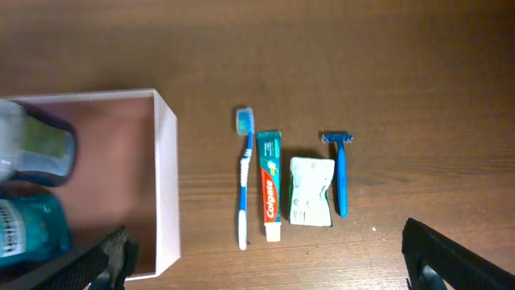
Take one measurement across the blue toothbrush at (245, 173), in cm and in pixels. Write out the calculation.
Real span ~ 18.6 cm
Edge pixels: (245, 109), (245, 249)
Span in the image = 249 - 109 = 140 px
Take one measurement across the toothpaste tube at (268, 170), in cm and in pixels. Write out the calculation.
Real span ~ 14.5 cm
Edge pixels: (268, 131), (268, 241)
Span in the image = 241 - 131 = 110 px
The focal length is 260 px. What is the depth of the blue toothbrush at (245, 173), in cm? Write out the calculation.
Depth = focal length * real span / span in the image = 260 * 18.6 / 140 = 34.5 cm
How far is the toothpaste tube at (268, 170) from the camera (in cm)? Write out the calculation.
Depth = focal length * real span / span in the image = 260 * 14.5 / 110 = 34.3 cm
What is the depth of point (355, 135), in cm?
38.1
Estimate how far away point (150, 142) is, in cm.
36.5
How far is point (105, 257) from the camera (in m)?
0.07
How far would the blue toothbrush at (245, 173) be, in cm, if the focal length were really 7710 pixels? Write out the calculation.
Depth = focal length * real span / span in the image = 7710 * 18.6 / 140 = 1024.3 cm
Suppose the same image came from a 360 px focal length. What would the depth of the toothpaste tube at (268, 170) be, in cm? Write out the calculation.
Depth = focal length * real span / span in the image = 360 * 14.5 / 110 = 47.5 cm
